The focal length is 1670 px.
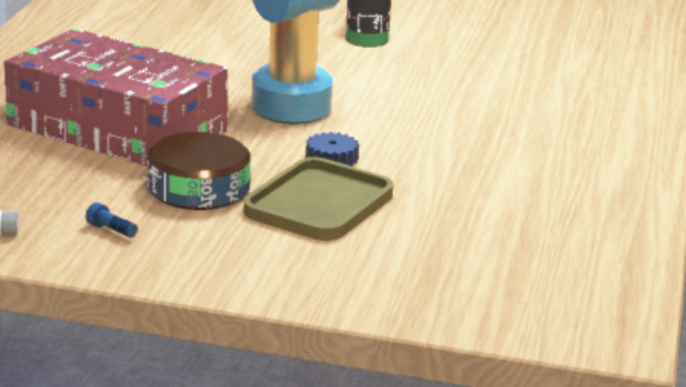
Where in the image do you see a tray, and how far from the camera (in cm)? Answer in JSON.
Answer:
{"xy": [318, 198], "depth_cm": 136.4}

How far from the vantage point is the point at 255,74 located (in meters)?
1.517

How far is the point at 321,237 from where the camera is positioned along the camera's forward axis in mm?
1304

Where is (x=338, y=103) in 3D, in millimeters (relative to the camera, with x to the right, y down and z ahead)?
(-4, -84, 1552)

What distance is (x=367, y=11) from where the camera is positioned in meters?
1.669

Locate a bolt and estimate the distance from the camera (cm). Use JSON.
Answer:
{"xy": [109, 220], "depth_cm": 129.2}

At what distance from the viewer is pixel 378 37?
1684mm

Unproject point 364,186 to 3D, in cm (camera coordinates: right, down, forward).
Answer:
(1.8, -0.6, 138.9)

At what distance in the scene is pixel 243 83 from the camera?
5.203 ft

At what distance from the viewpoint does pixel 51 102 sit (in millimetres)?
1437

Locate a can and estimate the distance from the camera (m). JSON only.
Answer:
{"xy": [198, 171], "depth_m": 1.327}

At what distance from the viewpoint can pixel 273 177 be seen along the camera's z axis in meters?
1.378

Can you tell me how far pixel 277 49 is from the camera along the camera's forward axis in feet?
4.896

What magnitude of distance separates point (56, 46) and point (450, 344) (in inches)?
20.13

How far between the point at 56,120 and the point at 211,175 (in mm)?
191

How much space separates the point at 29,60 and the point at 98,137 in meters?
0.097
